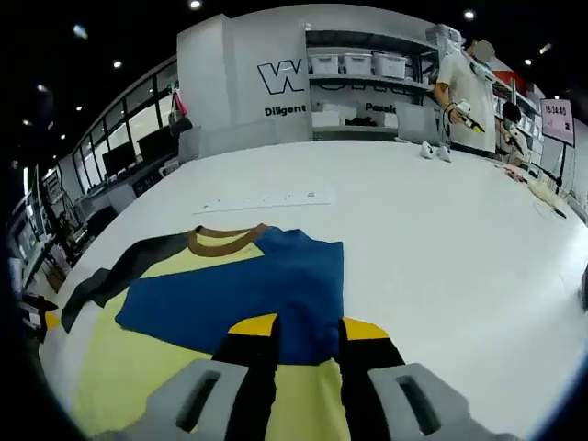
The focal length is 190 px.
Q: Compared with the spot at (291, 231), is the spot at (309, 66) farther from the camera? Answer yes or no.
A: yes
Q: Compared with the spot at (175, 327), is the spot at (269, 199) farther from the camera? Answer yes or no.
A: yes
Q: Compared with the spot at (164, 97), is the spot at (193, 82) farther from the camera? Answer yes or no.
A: no
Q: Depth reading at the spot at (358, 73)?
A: 4.6 ft
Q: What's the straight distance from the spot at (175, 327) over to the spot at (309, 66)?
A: 6.8 ft
